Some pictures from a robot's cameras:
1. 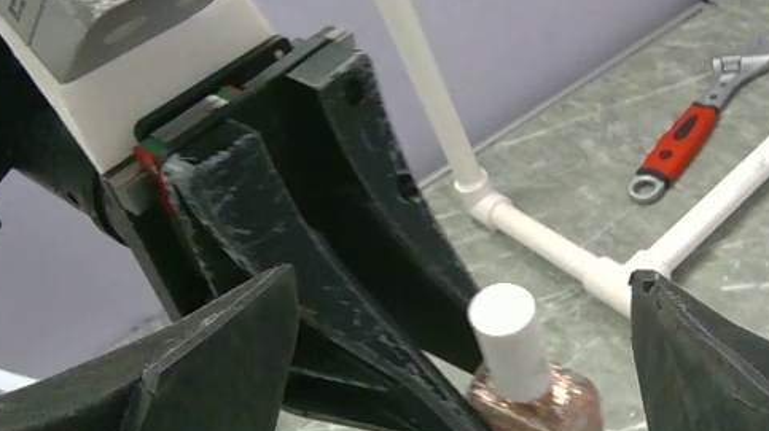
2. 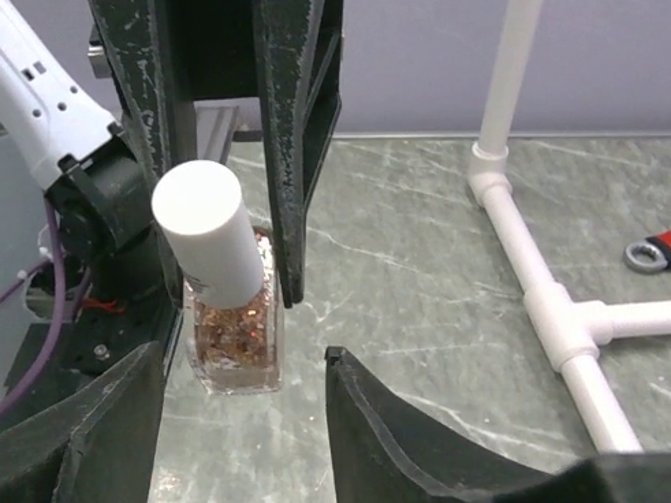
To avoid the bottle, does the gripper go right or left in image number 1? left
